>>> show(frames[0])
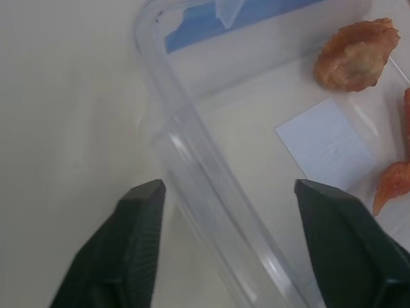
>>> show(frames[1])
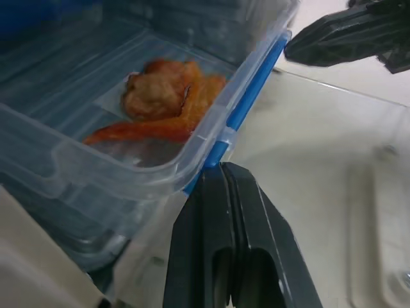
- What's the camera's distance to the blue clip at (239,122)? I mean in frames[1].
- around 110 millimeters
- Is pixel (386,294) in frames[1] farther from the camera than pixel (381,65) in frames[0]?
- no
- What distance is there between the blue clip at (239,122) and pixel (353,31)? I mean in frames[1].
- around 97 millimeters
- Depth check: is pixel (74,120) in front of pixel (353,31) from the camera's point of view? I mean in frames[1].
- no
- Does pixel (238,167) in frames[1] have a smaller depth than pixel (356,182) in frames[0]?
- yes
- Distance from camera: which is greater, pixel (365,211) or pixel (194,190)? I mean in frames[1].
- pixel (365,211)
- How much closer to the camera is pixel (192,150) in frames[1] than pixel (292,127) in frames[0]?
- 67 millimeters
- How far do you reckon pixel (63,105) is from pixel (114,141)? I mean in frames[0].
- around 26 millimeters
